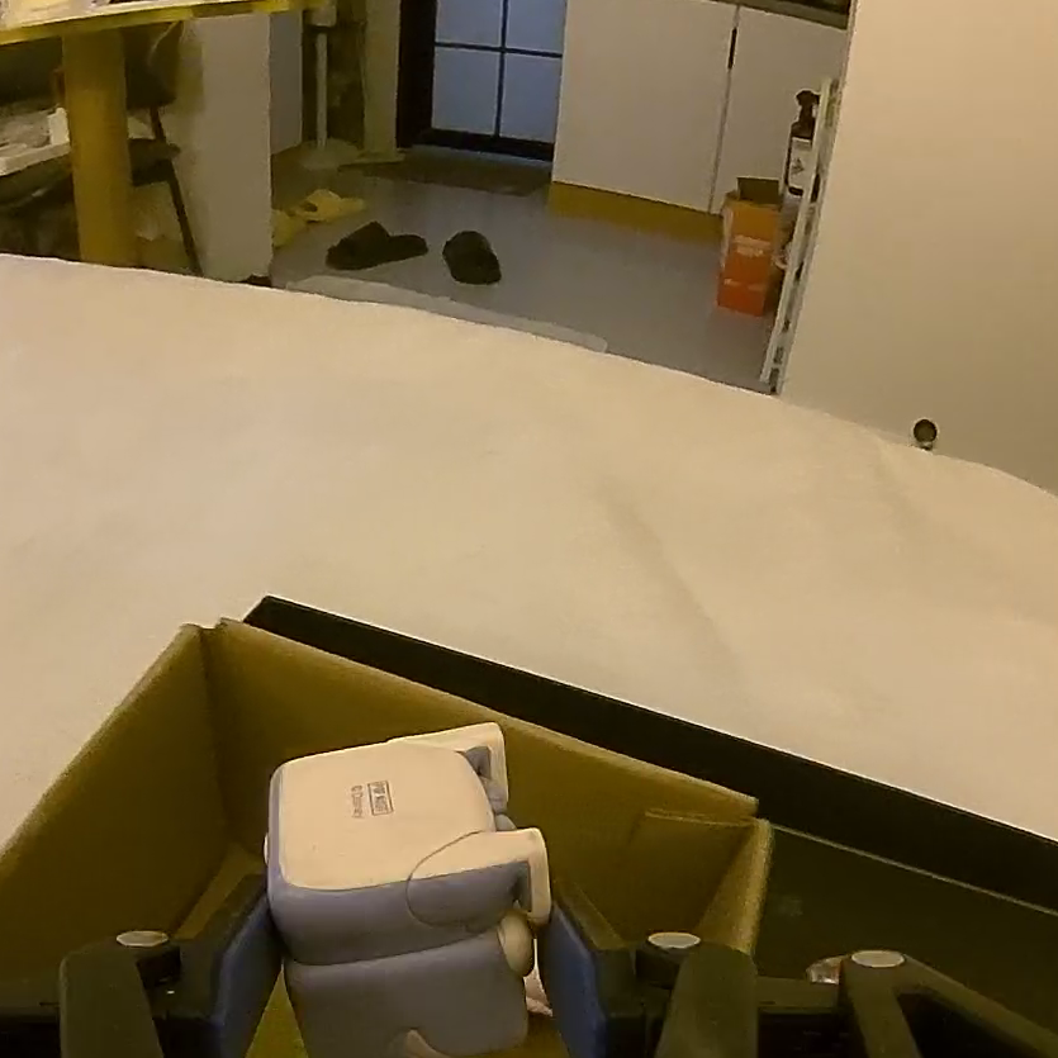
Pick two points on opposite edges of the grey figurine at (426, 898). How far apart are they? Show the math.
True size ≈ 3.6 cm
Edges: (275, 926), (550, 876)
Size in the image = √((550 - 275)² + (926 - 876)²) = 280 px
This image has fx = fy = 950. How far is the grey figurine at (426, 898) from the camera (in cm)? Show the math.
Distance = focal length × true size / size in the image = 950 × 3.6 / 280 = 12.2 cm
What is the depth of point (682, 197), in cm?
238.3
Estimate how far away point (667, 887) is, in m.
0.23
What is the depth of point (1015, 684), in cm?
39.4
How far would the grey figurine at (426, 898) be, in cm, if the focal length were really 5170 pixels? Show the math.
Distance = focal length × true size / size in the image = 5170 × 3.6 / 280 = 66.5 cm
